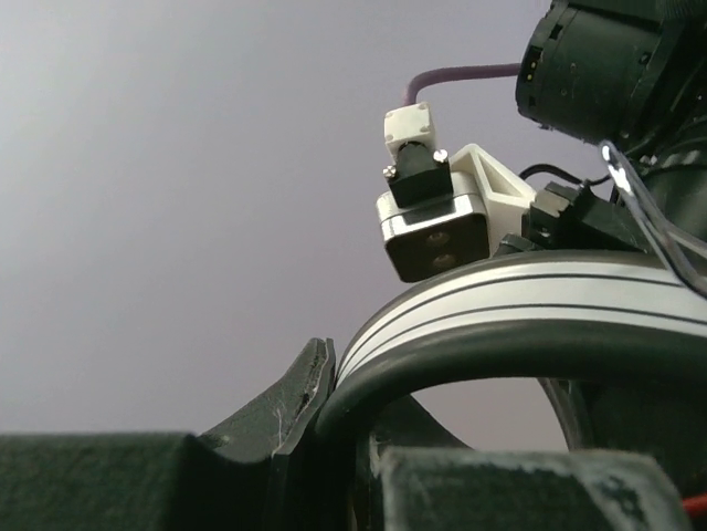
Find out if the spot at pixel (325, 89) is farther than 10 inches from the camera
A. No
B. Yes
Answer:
B
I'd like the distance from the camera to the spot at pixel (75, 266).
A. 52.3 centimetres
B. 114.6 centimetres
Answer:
A
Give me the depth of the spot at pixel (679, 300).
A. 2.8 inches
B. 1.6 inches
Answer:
A
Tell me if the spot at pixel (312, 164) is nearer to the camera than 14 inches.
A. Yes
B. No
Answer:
B
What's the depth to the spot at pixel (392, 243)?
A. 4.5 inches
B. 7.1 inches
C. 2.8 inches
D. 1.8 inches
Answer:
B
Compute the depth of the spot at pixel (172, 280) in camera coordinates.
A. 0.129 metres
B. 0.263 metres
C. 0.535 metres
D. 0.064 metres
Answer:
C
